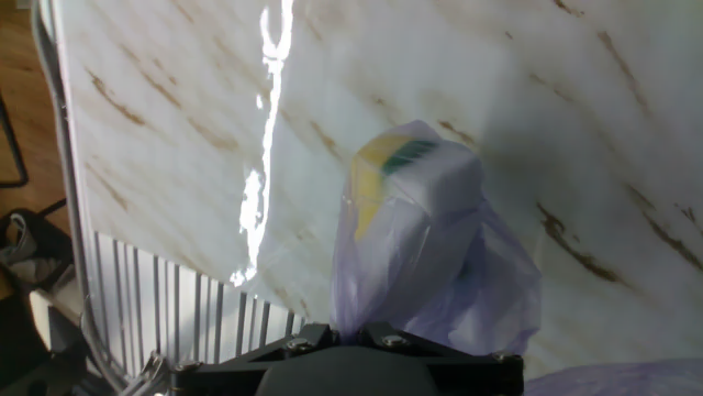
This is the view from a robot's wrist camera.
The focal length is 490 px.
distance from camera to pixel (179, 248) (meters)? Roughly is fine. 0.74 meters
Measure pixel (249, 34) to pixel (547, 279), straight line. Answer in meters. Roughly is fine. 0.41 meters
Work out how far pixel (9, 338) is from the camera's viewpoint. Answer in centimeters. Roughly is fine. 108 centimeters
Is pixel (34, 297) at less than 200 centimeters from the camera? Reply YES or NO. YES
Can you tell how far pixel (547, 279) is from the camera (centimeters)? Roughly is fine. 52 centimeters
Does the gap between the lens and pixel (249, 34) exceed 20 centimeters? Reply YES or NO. YES
